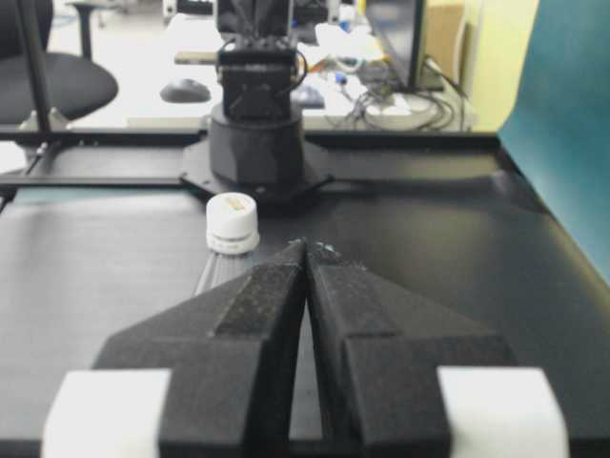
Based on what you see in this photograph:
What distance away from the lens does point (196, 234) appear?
0.73m

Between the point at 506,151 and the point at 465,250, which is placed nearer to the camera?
the point at 465,250

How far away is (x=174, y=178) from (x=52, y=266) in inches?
8.22

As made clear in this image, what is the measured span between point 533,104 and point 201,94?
2.018ft

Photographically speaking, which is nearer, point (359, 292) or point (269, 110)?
point (359, 292)

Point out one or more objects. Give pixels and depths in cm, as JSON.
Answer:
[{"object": "cap", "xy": [233, 220], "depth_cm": 37.2}]

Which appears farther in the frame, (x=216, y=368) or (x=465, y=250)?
(x=465, y=250)

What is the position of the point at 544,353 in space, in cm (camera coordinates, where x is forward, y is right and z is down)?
(55.0, 21.6, 10.3)

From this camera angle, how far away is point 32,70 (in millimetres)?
867

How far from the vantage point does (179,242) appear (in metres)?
0.71

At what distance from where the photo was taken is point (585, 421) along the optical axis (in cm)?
47.8

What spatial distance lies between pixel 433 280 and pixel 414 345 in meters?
0.58

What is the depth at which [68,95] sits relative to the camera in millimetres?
1606

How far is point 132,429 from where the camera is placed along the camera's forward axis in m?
0.07

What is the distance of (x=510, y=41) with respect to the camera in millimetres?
2401

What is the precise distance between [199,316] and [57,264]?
633 millimetres

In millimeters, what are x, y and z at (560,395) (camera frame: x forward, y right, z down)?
(500, 210, 127)

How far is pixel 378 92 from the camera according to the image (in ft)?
3.83
